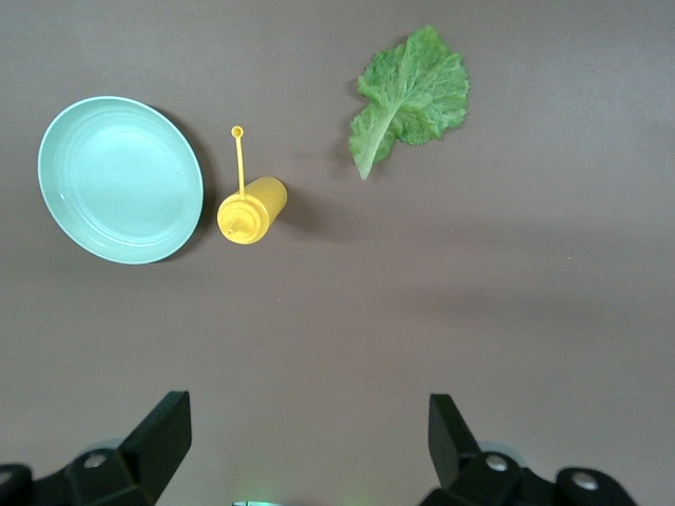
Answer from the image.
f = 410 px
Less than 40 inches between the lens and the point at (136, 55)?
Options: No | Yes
Yes
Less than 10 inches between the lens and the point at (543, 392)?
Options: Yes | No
No
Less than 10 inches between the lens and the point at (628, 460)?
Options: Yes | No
No
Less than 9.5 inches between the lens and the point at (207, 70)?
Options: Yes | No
No
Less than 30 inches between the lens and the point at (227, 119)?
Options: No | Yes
Yes
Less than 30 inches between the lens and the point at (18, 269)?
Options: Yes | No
Yes
